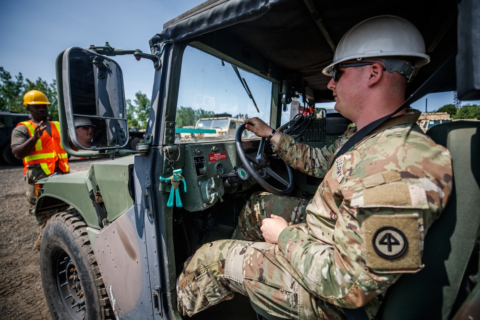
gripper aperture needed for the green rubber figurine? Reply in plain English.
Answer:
0.093 m, roughly.
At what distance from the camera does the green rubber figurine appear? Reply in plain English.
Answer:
That's 1.023 m.
